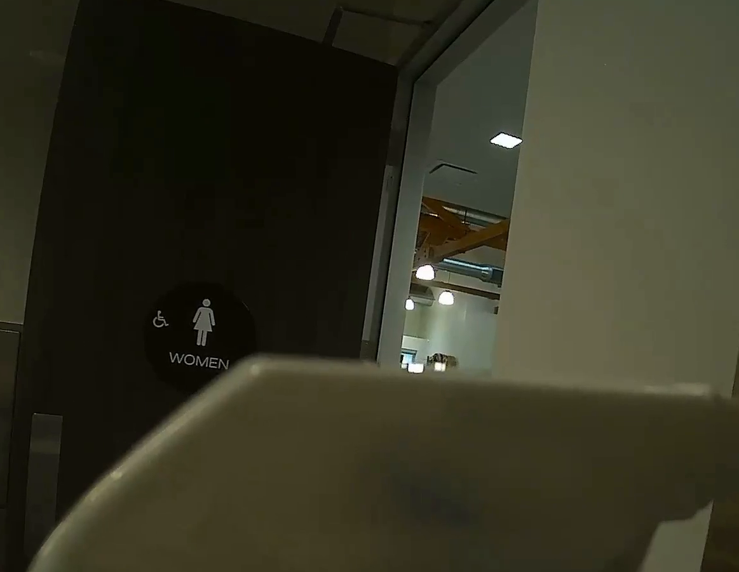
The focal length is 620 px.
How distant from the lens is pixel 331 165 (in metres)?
1.861

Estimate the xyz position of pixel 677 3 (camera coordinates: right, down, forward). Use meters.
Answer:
(0.182, -0.175, 0.367)

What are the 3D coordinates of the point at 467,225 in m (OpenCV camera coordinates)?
(0.629, -0.420, 4.119)

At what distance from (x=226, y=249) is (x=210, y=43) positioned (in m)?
0.557

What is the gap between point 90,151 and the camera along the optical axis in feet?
5.386

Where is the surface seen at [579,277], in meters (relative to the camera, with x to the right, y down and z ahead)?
(0.139, -0.010, 0.412)

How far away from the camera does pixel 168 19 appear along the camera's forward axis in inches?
68.08

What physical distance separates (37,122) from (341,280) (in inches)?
37.33

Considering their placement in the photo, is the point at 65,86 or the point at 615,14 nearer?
the point at 615,14

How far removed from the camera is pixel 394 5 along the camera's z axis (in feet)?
6.044

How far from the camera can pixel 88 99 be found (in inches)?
64.91

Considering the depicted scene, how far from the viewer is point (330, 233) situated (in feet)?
6.055

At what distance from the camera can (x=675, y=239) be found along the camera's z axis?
0.331m

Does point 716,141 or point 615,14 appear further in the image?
point 615,14

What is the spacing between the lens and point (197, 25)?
1.755 meters

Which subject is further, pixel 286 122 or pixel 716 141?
pixel 286 122

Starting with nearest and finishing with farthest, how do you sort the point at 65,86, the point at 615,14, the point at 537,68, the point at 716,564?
the point at 716,564 → the point at 615,14 → the point at 537,68 → the point at 65,86

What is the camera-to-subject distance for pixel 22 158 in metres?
1.747

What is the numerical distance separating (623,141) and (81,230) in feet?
4.976

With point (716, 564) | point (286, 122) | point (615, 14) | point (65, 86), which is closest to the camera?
point (716, 564)

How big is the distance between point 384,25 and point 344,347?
94.2 centimetres

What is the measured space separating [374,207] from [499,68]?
1081mm

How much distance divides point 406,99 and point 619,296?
1.705 meters
